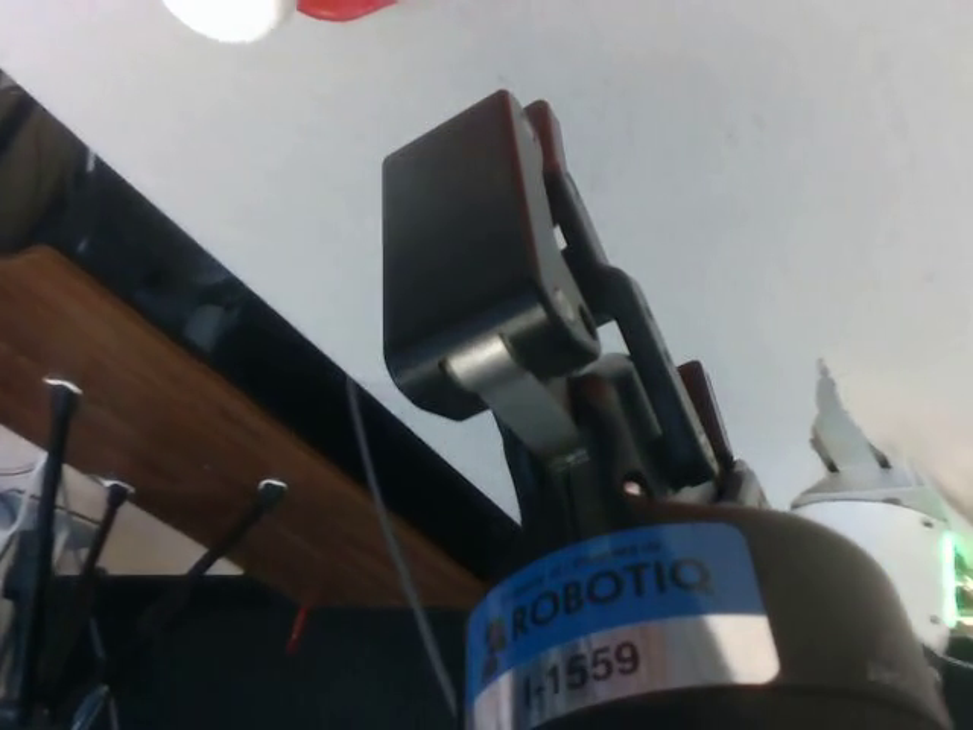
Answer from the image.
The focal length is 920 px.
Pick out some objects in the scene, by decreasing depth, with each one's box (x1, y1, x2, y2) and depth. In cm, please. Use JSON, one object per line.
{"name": "black antenna", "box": [40, 481, 134, 701], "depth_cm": 108.7}
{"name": "brown wooden board", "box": [0, 246, 483, 608], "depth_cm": 107.0}
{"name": "black antenna", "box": [11, 379, 82, 725], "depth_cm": 99.8}
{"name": "white round object", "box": [794, 500, 955, 654], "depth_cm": 73.0}

